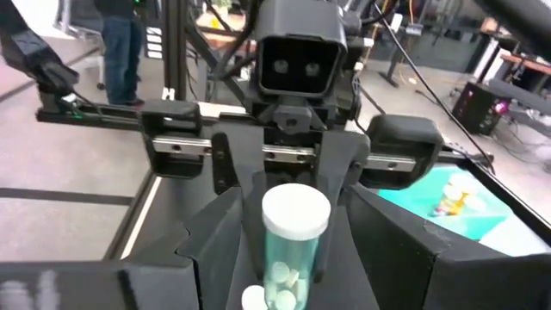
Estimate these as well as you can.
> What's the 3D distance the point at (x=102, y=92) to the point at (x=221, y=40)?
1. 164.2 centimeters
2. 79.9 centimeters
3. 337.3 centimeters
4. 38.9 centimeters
1
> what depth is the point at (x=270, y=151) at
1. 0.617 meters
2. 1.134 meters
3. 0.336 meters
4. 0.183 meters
4
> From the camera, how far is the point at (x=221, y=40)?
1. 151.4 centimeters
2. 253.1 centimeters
1
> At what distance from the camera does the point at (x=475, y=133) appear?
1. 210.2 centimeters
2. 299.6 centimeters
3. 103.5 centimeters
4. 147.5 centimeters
2
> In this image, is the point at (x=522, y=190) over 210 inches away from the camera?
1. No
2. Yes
1
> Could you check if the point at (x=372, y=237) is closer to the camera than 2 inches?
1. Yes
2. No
2
